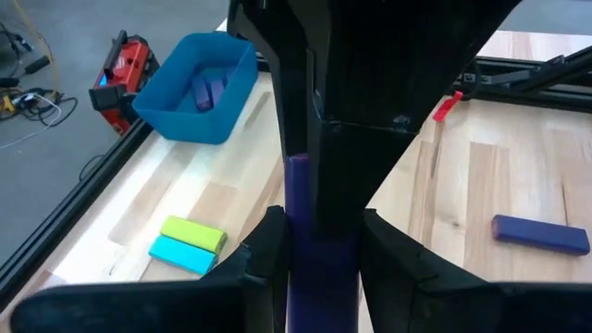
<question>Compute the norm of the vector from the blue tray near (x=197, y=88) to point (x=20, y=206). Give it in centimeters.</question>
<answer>About 164.7cm apart.</answer>
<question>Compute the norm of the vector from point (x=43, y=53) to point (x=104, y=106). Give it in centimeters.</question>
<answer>About 177.2cm apart.</answer>
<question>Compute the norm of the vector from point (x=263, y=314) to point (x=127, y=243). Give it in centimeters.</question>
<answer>About 36.8cm apart.</answer>
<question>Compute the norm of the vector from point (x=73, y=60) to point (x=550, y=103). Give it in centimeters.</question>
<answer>About 296.6cm apart.</answer>
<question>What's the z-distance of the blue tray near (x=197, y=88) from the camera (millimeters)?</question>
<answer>Approximately 492mm.</answer>
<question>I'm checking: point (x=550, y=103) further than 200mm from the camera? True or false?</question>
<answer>true</answer>
